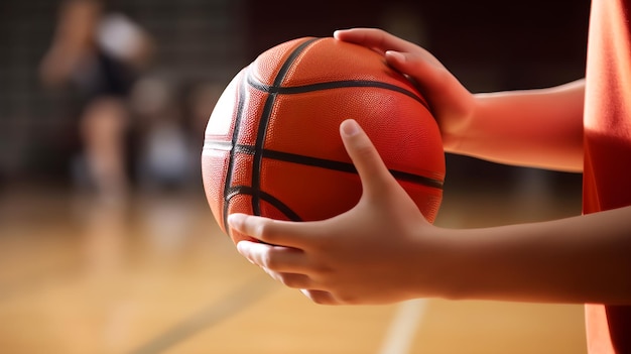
For this image, determine the depth of the basketball seen at (304, 134). (in cm) A rough figure will do. Tell me briefly. Depth: 101 centimeters.
Report the point-to-point distance between the spot at pixel (268, 74) and the basketball seen at (304, 134). (in cm) A rough figure will do. Answer in a sentence. The distance is about 9 centimeters.
What's the distance from my viewpoint to the spot at pixel (322, 178)? (in cm) A rough figure will do. Answer in a sentence. The depth is 100 centimeters.
How far apart are the spot at pixel (322, 178) and the spot at pixel (399, 223) in real space, point to point? (in cm) A rough figure will do. Tell me briefly. Somewhere around 13 centimeters.
depth from camera for the spot at pixel (268, 74)
(in cm) A rough figure will do. Tell me briefly. About 107 centimeters from the camera.
Can you tell if the spot at pixel (399, 223) is more than 200 centimeters away from the camera? No
How far away does the spot at pixel (489, 270) sit from the point where this was shot? (in cm) A rough figure will do. Answer in a sentence. It's about 88 centimeters away.
